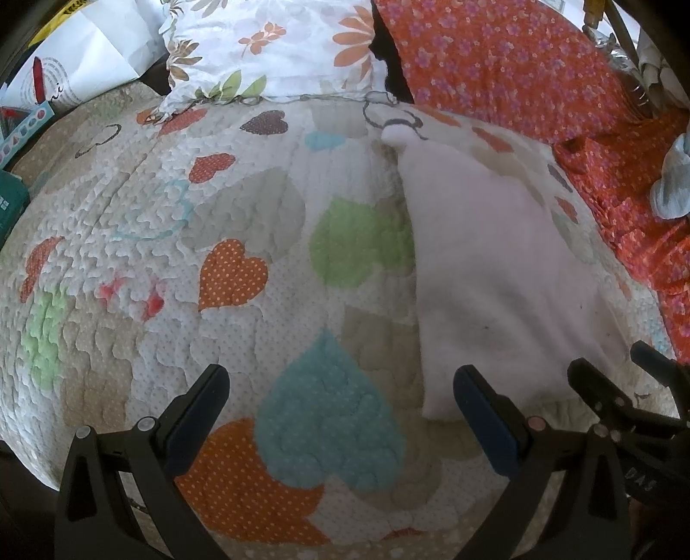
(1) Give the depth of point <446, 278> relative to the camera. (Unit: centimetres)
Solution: Maybe 14.2 centimetres.
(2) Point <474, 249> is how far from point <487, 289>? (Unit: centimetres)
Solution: Just about 2.5 centimetres.
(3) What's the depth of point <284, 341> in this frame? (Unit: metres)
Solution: Roughly 0.159 metres.
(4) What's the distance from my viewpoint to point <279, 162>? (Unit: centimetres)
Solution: The depth is 26.7 centimetres.
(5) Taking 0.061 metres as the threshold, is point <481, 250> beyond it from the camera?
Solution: Yep.
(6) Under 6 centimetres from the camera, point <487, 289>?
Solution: Nope.
